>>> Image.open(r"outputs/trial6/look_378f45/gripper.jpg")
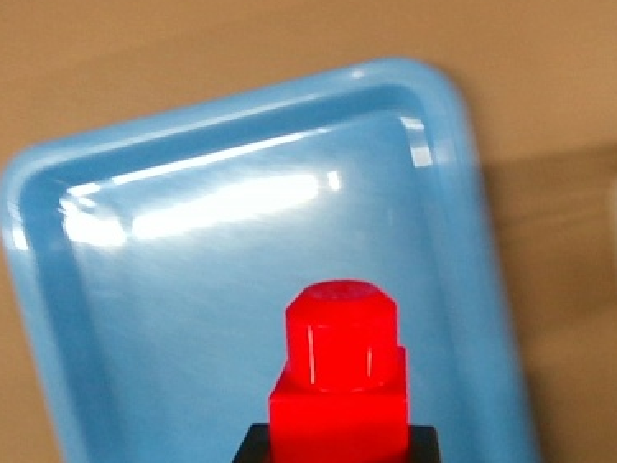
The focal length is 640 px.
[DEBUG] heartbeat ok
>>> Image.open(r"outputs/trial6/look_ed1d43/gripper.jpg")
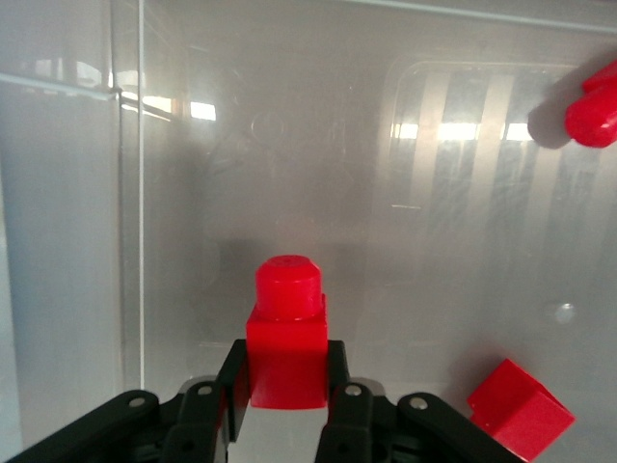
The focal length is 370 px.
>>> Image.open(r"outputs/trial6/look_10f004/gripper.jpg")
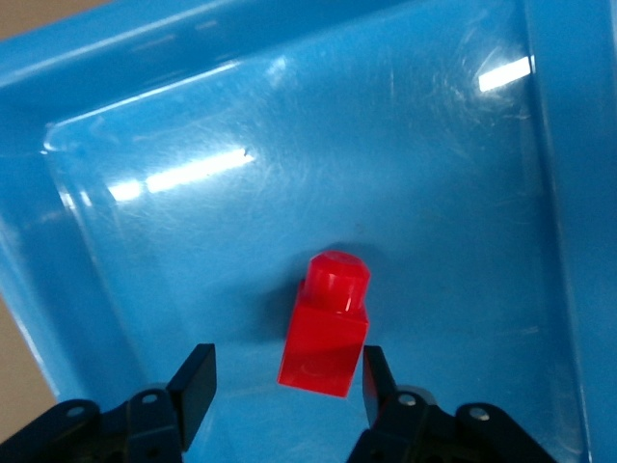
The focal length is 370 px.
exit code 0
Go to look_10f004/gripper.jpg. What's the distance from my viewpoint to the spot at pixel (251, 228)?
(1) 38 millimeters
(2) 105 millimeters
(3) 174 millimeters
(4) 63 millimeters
3
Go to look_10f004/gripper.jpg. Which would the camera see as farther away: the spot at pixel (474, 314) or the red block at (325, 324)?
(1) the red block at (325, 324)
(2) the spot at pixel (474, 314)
2
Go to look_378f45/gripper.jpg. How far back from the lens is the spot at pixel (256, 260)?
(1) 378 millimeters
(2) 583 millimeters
1
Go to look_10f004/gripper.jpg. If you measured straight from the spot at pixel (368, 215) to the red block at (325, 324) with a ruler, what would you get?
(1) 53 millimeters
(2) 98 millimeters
1
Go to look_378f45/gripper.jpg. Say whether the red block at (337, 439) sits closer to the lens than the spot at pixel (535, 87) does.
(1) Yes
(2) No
1
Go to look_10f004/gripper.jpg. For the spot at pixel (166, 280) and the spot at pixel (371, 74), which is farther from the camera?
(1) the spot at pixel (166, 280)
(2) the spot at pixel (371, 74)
1
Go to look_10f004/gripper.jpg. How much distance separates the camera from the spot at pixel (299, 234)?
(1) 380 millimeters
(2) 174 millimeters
2
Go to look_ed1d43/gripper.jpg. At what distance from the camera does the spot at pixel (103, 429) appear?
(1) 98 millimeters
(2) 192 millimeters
1
